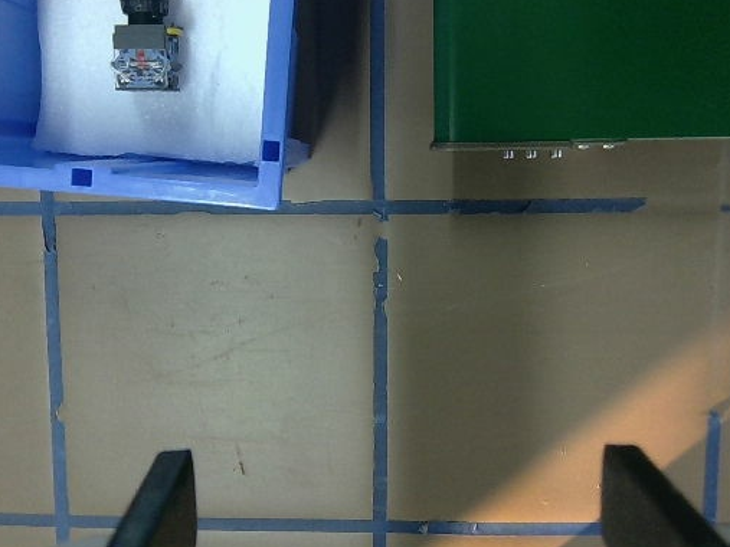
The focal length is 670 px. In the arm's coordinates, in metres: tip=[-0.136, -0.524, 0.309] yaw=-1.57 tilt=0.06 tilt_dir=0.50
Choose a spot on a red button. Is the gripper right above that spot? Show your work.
Red button: pixel (144, 28)
Spot straight below the gripper: (375, 277)
Offset right in the picture ≈ -0.140 m
Offset up in the picture ≈ 0.165 m
Picture right, in the arm's axes = (cos(yaw), sin(yaw)) = (cos(-1.57), sin(-1.57)) = (0.001, -1.000)
Picture up, in the arm's axes = (-sin(yaw), cos(yaw)) = (1.000, 0.001)
Move = offset right × picture right + offset up × picture up = -0.140 × (0.001, -1.000) + 0.165 × (1.000, 0.001) = (0.165, 0.140) m
New position = tip + move = (-0.136, -0.524) + (0.165, 0.140) = (0.029, -0.384) m
Distance to move = √(0.165² + 0.140²) = 0.216 m
Lined up (within 0.02 m)? 0.216 ≥ 0.02, so no
